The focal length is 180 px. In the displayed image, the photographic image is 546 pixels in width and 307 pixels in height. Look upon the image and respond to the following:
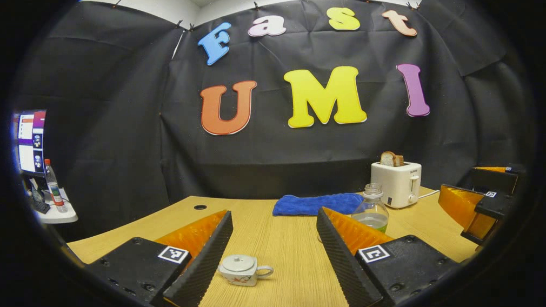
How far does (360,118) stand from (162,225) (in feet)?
2.811

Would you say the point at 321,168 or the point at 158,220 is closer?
the point at 158,220

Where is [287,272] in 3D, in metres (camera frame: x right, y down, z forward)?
(0.027, 0.259, 0.254)

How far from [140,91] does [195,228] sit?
3.246ft

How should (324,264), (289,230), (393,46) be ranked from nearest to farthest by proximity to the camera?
(324,264) → (289,230) → (393,46)

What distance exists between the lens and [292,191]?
0.722m

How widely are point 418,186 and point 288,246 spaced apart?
43.2 cm

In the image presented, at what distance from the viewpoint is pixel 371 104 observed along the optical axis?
2.019 feet

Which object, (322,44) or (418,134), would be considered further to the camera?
(322,44)

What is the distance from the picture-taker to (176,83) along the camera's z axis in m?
0.826

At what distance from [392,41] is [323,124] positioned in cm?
70.2

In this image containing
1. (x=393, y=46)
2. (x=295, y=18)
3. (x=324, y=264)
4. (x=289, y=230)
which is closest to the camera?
(x=324, y=264)

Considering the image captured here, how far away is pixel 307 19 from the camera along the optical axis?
687 mm

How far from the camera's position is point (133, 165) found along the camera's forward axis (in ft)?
2.189

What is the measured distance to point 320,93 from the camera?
67.2 centimetres

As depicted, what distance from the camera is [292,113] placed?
0.711 meters

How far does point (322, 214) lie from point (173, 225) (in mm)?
514

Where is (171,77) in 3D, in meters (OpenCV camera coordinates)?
(-0.629, -0.513, 0.827)

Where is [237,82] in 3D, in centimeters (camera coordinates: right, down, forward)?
(-18.1, -40.4, 79.0)

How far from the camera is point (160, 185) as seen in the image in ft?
2.626

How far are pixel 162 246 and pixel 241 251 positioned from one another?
1.116 feet

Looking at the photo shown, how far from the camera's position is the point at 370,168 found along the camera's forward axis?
637 mm
